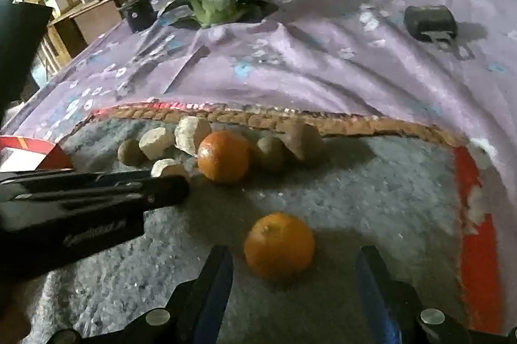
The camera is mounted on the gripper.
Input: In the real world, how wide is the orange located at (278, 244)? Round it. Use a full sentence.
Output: The true width of the orange located at (278, 244) is 0.03 m.
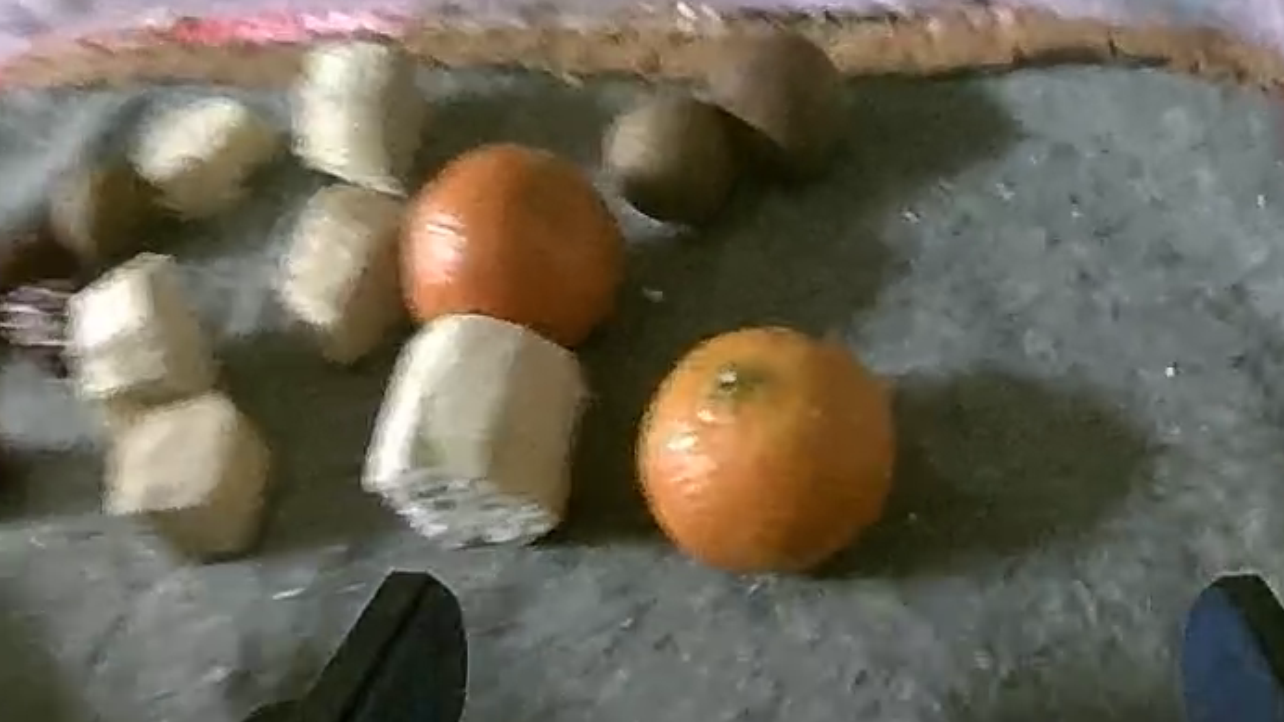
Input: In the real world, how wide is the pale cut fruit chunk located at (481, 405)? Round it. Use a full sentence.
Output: The true width of the pale cut fruit chunk located at (481, 405) is 0.03 m.
